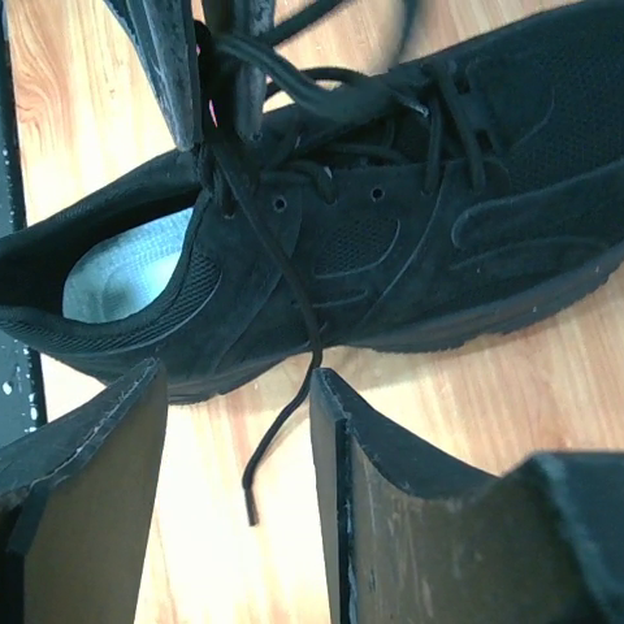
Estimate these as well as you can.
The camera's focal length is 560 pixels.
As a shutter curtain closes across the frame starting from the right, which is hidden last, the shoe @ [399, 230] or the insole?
the insole

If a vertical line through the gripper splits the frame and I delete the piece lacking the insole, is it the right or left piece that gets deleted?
right

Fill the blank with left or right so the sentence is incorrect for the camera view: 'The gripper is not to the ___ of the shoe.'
left

